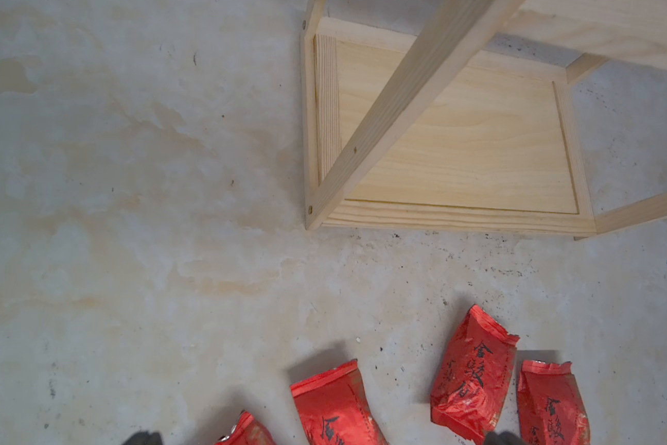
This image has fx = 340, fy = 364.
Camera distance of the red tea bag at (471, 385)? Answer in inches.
10.7
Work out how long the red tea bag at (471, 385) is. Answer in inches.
3.7
